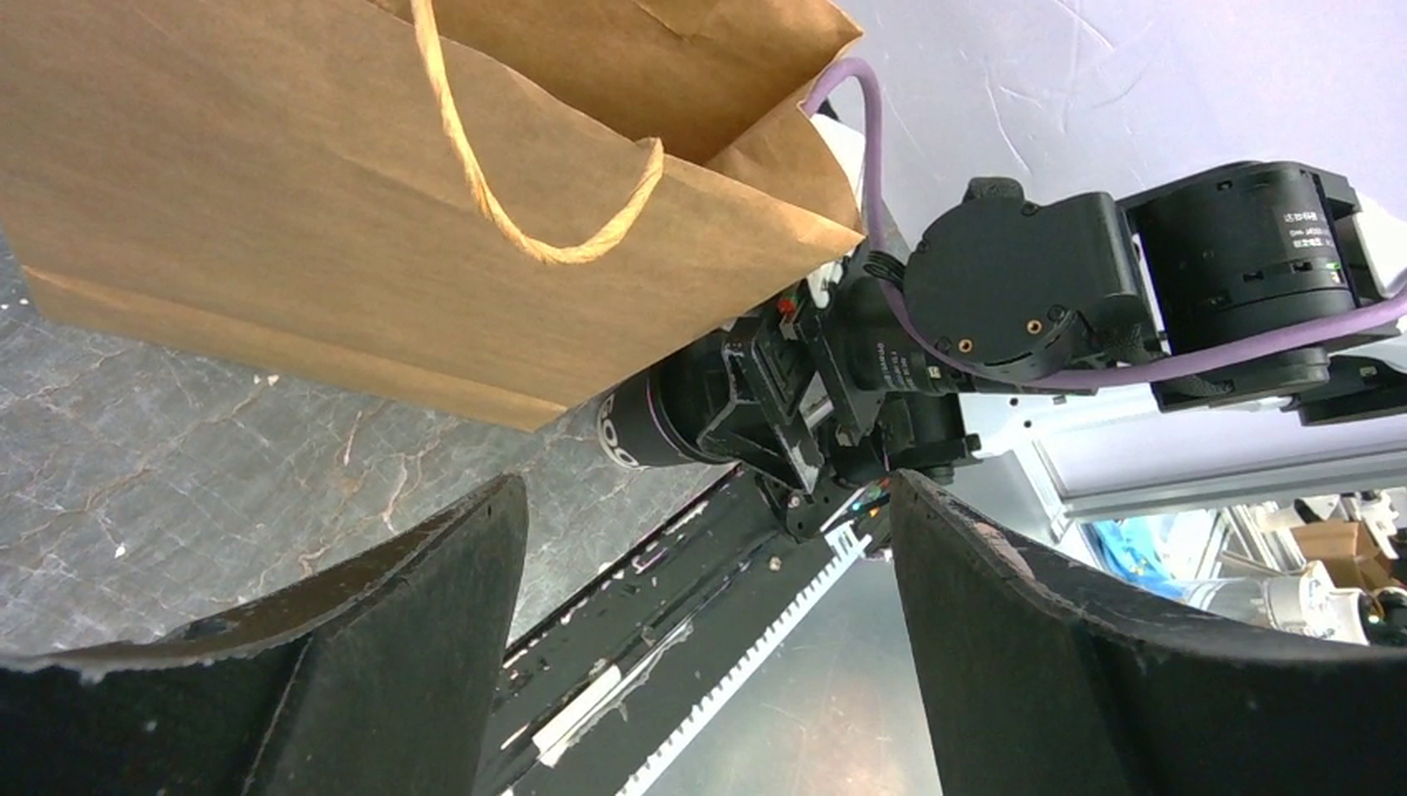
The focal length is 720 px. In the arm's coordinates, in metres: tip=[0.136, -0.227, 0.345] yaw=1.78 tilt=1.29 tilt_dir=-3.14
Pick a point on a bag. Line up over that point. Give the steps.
Bag: at (241, 216)
Spot straight below the gripper: (374, 596)
Error right in the picture ~ -0.096 m
Error up in the picture ~ 0.112 m
Picture right, in the arm's axes = (cos(yaw), sin(yaw)) = (cos(1.78), sin(1.78)) = (-0.208, 0.978)
Picture up, in the arm's axes = (-sin(yaw), cos(yaw)) = (-0.978, -0.208)
Move = error right * picture right + error up * picture up = -0.096 * (-0.208, 0.978) + 0.112 * (-0.978, -0.208) = (-0.090, -0.117) m
Target = tip + move = (0.136, -0.227) + (-0.090, -0.117) = (0.046, -0.344) m
Distance to move = sqrt((-0.090)**2 + (-0.117)**2) = 0.148 m
Lined up to begin with (within 0.02 m)? 0.148 >= 0.02, so no
